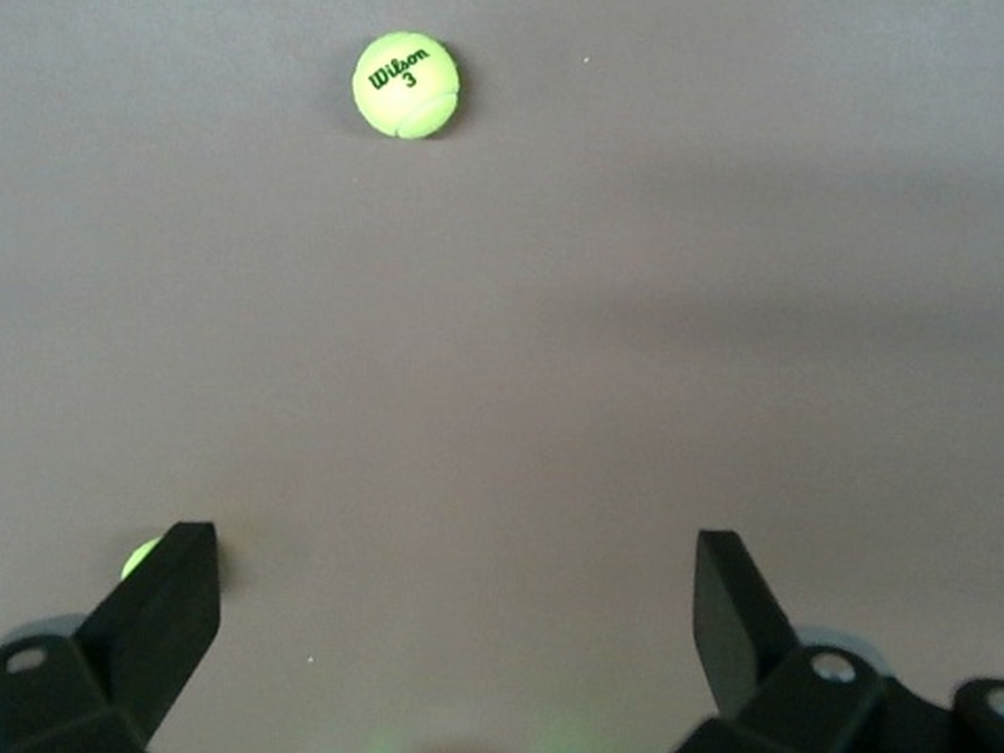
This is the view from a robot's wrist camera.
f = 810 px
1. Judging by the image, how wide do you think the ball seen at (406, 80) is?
Roughly 2.6 inches
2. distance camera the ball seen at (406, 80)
Roughly 20.1 inches
